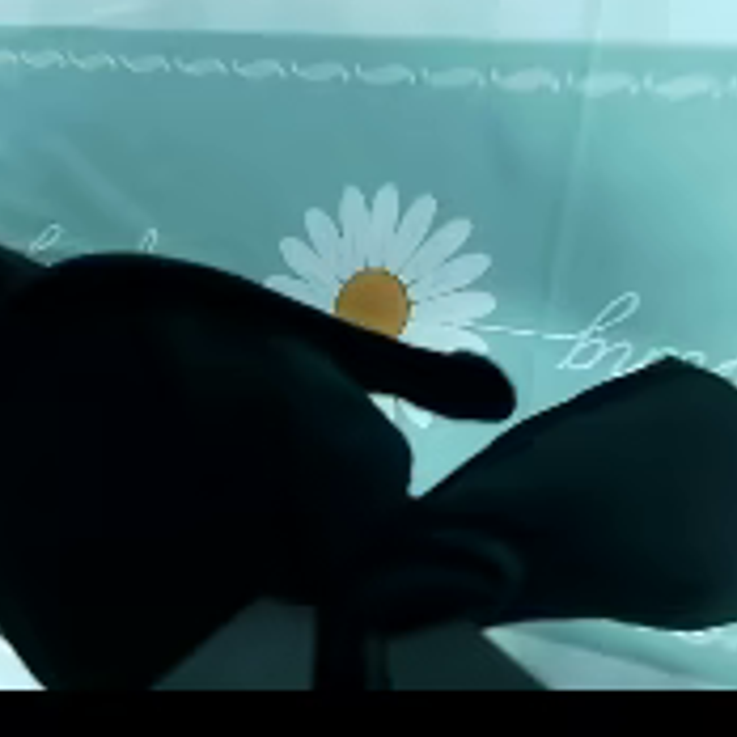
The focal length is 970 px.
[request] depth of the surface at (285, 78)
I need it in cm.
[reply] around 49.7 cm
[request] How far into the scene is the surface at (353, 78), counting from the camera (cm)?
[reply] around 48.3 cm
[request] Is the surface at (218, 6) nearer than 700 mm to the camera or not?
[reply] yes
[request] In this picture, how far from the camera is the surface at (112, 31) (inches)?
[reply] around 21.1 in
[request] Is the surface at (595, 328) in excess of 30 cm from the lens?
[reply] yes
